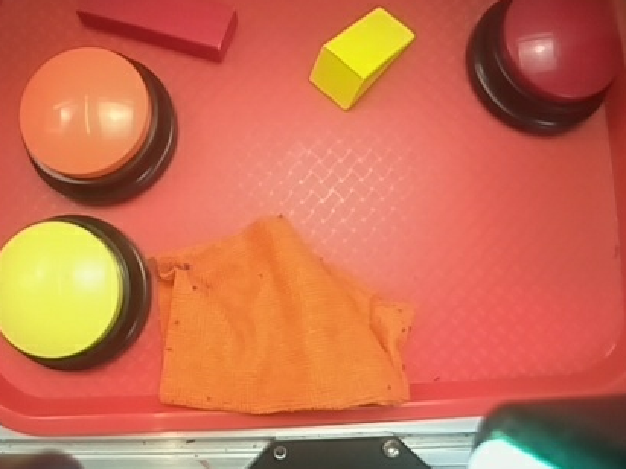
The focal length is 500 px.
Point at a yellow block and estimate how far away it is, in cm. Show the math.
Position in the image: (351, 63)
Endpoints: (323, 92), (392, 17)
Span in pixels = sqrt((392 - 323)**2 + (92 - 17)**2) = 102 px
True span ~ 6.0 cm
Depth = focal length * true span / span in pixels = 500 * 6.0 / 102 = 29.4 cm
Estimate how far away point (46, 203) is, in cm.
29.0
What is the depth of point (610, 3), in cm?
29.3
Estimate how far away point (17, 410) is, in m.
0.274
